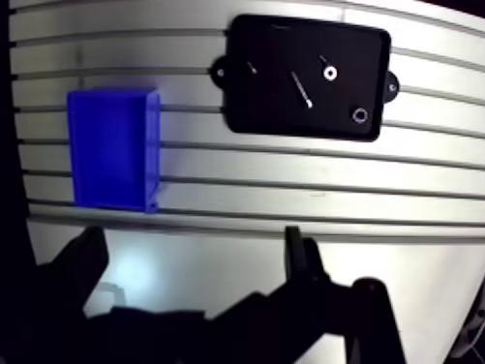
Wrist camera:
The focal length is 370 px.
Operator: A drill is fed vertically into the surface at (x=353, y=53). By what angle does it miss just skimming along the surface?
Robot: around 89°
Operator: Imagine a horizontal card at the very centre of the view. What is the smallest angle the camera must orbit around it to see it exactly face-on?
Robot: around 20°
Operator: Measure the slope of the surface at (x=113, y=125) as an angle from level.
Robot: around 2°
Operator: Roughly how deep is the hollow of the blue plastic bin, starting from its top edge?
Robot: around 7.0 centimeters
